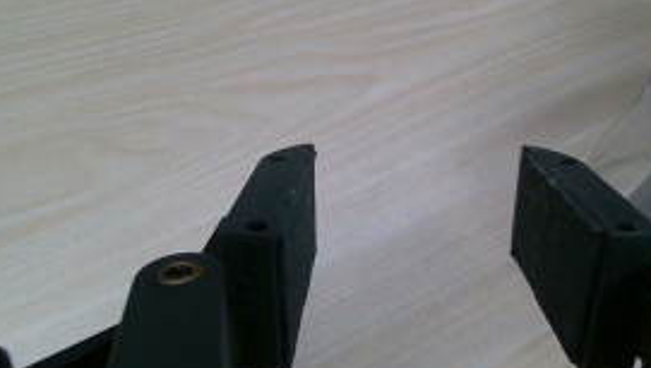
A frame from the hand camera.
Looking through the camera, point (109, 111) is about twenty-one centimetres away.
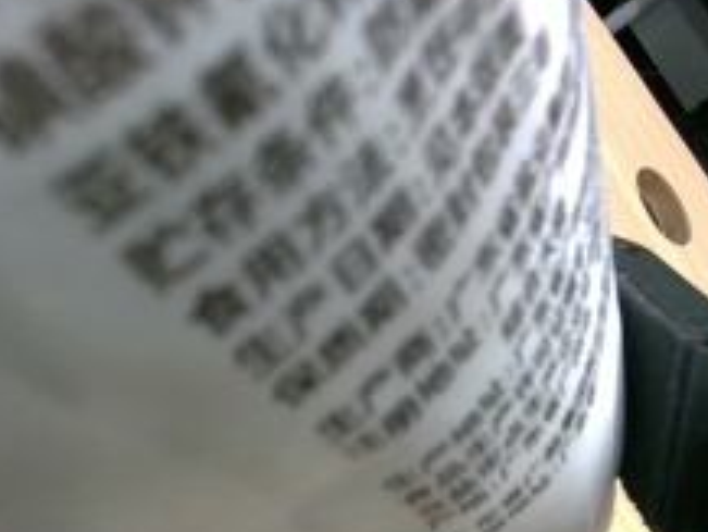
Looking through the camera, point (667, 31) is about one hundred fifty-three centimetres away.
